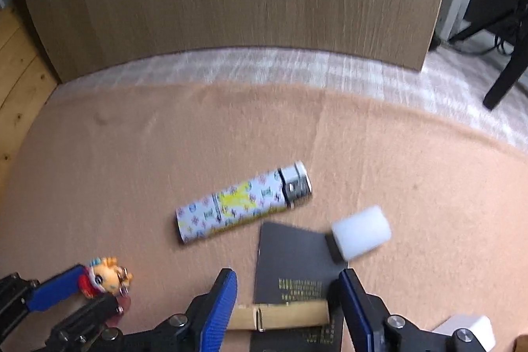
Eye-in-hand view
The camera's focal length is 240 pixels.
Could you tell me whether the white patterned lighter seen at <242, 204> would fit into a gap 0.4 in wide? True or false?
False.
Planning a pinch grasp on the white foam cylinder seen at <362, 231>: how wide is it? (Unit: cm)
Somewhere near 2.2 cm.
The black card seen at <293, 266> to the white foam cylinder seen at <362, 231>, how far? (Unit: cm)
About 4.2 cm apart.
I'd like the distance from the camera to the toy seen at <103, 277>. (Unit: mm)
It's 121 mm away.
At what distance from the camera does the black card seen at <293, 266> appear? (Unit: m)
Maybe 0.132 m.
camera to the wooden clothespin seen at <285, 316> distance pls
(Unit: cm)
I'd estimate 11.3 cm.
